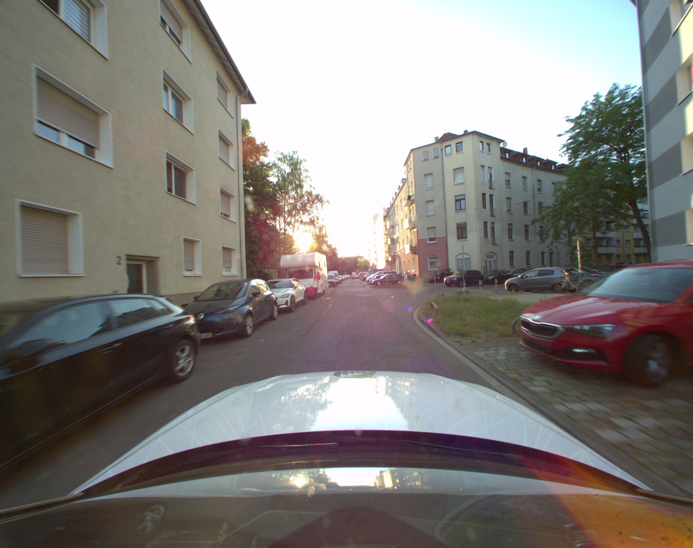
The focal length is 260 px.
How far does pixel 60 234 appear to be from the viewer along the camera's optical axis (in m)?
6.43

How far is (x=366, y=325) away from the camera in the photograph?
773 centimetres

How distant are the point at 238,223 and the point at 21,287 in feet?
36.1

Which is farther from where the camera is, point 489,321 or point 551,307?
point 489,321

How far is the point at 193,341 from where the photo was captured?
171 inches

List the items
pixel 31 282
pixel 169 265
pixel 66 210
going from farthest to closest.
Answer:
pixel 169 265 → pixel 66 210 → pixel 31 282

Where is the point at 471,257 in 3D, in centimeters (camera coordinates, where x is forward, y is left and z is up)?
(3146, -1454, 176)

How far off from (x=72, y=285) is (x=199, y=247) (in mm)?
5573

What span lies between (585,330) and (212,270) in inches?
535

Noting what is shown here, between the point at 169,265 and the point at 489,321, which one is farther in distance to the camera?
the point at 169,265

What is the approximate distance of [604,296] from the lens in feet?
13.1

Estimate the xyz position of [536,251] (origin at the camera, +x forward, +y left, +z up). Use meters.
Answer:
(36.29, -25.99, 2.94)

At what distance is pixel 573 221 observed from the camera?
1857 centimetres

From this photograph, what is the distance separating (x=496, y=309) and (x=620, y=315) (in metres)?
5.21

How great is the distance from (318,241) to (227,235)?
56.6 feet

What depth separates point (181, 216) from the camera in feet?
34.7

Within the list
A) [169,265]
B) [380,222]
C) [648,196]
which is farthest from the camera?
[380,222]

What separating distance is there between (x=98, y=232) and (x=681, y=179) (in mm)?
20727

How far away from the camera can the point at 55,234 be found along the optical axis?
6305mm

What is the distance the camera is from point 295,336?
687 cm

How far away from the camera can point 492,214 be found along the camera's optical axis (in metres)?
31.9

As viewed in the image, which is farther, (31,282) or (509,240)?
(509,240)

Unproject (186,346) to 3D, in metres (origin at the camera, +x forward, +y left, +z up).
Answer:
(4.12, 2.62, -1.16)
